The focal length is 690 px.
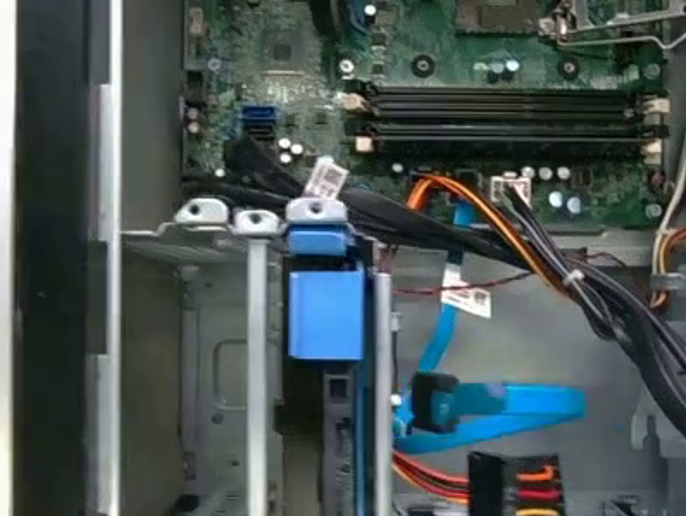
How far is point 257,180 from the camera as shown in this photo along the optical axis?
299 millimetres

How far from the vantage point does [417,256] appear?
358 millimetres

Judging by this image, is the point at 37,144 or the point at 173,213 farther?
the point at 173,213

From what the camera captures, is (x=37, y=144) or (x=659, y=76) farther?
(x=659, y=76)

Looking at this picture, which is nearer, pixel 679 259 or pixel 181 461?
pixel 679 259

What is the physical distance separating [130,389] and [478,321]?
0.18 metres

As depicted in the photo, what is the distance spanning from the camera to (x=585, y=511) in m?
0.34

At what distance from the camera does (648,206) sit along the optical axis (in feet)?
1.12

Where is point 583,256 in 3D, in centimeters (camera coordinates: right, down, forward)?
(12.3, -0.1, 34.4)

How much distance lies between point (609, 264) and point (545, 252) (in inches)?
2.94

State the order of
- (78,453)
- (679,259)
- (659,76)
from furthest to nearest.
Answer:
(659,76), (679,259), (78,453)

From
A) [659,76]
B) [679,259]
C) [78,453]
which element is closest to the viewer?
[78,453]

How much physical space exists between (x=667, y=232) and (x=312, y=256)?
0.21 metres

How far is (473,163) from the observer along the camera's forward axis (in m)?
0.34

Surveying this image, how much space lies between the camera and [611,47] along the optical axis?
13.68 inches

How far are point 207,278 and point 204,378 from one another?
5.2 cm

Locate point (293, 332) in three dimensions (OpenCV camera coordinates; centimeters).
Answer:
(-1.4, 2.2, 20.2)

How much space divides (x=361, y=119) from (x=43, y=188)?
18.1cm

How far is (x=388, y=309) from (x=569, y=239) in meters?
0.17

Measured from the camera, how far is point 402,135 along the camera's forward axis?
329 millimetres

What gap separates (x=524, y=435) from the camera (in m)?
0.35

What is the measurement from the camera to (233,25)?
35.6 centimetres

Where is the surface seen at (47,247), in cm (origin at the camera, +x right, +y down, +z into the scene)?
(-8.0, -0.3, 19.1)
